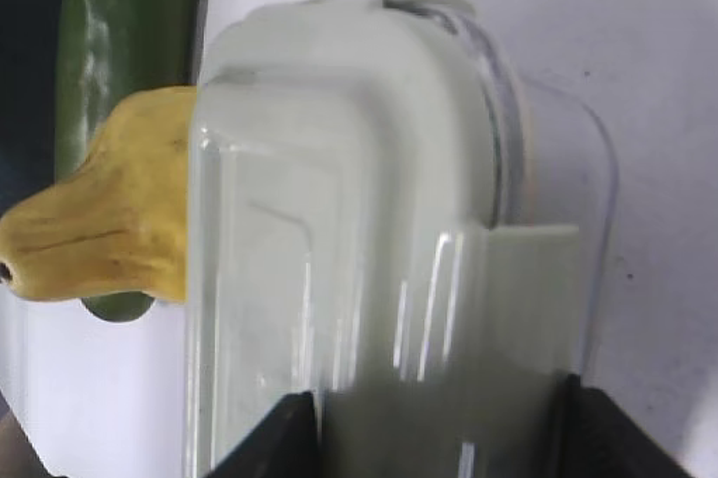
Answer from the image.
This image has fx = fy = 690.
Is the pear located at 100,221 to the gripper's left or to its right? Answer: left
Determine the left-right offset of the lunch box located at 375,235 from the fingertips. No need to be exact. Don't use digits. Answer: left one centimetre
Up or down from the gripper's aim in the wrist cam: how far to the lunch box located at 375,235? No need to be exact. Don't use digits. Answer: up four centimetres
